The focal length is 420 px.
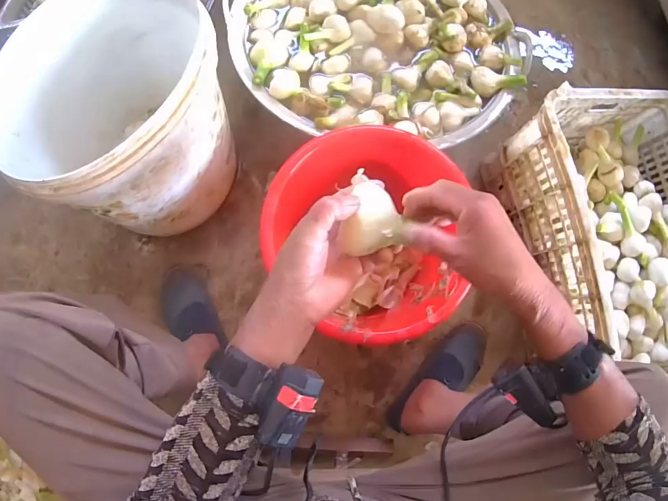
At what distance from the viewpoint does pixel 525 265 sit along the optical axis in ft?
1.006

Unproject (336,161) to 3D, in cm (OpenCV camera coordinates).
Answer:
(0.4, -11.9, 55.3)

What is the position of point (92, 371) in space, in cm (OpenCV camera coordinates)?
(-24.1, 11.5, 35.7)

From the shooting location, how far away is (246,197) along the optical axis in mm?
780

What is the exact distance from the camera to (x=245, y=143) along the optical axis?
0.831 m

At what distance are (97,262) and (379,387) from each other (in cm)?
59.6

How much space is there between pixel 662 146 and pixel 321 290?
760 millimetres

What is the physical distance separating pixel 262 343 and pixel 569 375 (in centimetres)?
25.7

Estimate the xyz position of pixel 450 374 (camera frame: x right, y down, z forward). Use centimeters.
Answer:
(20.5, 21.5, 69.6)

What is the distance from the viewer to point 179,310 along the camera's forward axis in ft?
2.248

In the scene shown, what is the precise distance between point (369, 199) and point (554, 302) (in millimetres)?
178

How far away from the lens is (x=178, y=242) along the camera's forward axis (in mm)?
748

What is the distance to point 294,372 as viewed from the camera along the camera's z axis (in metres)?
0.314

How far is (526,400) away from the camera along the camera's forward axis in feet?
1.036

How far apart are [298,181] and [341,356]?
34.1cm

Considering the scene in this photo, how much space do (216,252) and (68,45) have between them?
45.4 cm

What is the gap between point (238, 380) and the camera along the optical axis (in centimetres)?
32.3

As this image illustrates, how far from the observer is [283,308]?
343 millimetres
